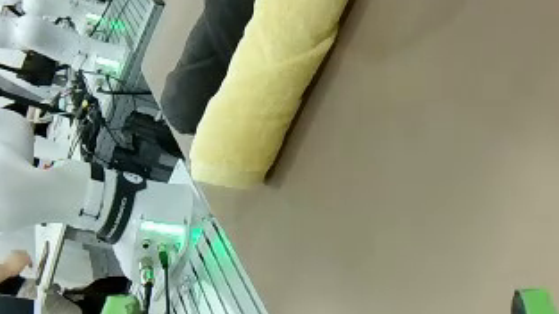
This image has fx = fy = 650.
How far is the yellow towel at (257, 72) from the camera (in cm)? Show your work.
True size: about 7.2 cm
Endpoints: (231, 61), (303, 94)
Size in pixels = sqrt((303 - 231)^2 + (94 - 61)^2) = 79 px
Distance = focal length * true size / size in pixels = 650 * 7.2 / 79 = 59.2 cm
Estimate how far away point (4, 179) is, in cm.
90.6
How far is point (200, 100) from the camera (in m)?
0.706
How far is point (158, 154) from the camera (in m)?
2.372
